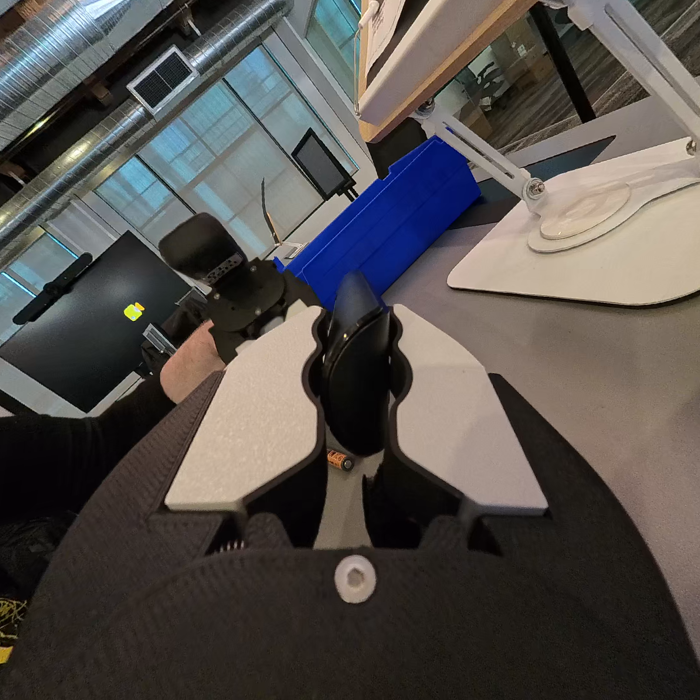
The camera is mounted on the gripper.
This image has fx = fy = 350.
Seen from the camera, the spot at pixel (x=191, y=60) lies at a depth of 371.7 centimetres.
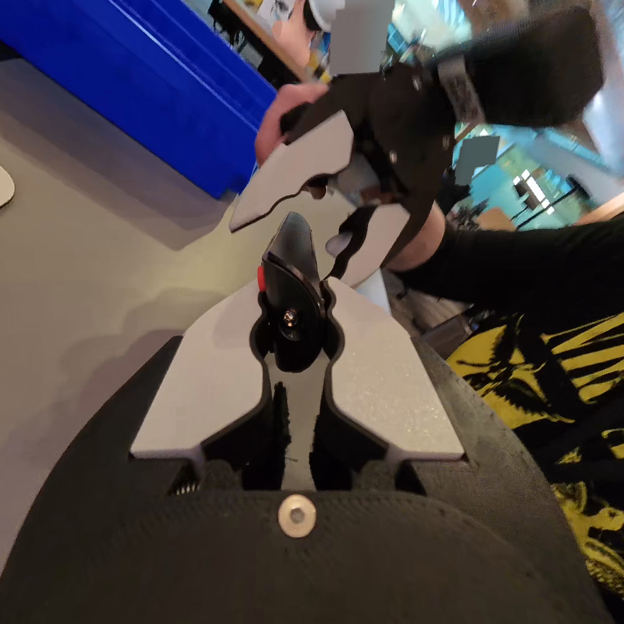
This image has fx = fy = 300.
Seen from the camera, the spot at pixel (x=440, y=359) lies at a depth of 8.6 centimetres.
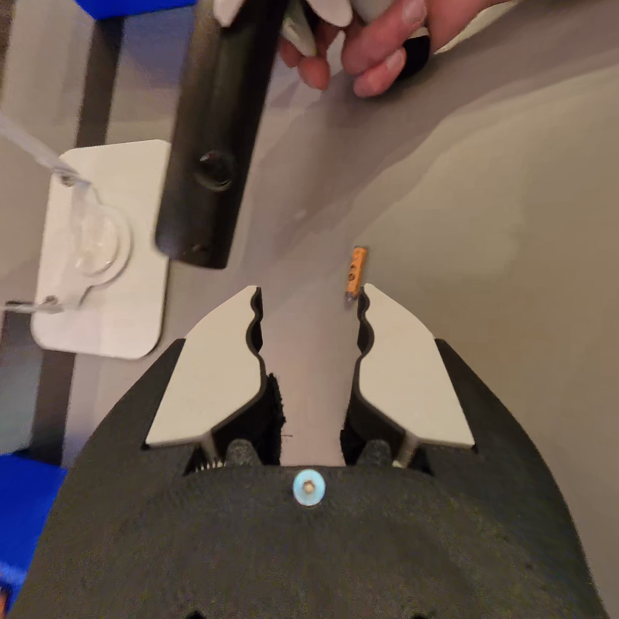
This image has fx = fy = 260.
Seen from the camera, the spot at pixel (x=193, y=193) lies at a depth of 14.1 centimetres.
